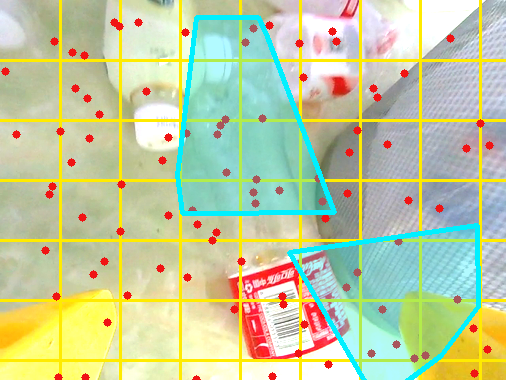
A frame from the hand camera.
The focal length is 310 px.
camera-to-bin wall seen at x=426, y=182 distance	17.4 centimetres
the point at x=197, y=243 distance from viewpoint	20.9 centimetres
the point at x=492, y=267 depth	15.1 centimetres
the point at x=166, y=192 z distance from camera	21.3 centimetres
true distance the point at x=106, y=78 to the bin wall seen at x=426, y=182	22.4 centimetres
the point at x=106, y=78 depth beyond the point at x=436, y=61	4.4 centimetres
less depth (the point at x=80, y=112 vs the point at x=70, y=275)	the point at x=70, y=275
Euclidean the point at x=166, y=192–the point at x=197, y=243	4.1 centimetres
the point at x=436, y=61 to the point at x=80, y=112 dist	22.8 centimetres
